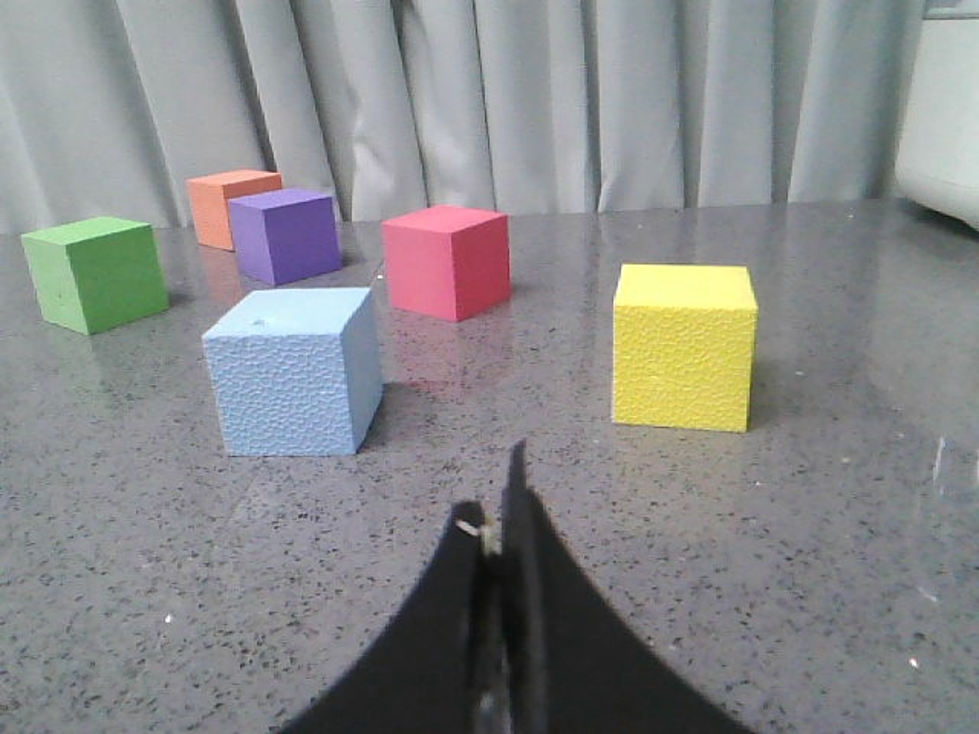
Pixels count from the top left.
Q1. So how far away from us is the yellow cube in this picture (meters)?
A1. 0.330

Q2. width of the yellow cube (meters)?
A2. 0.059

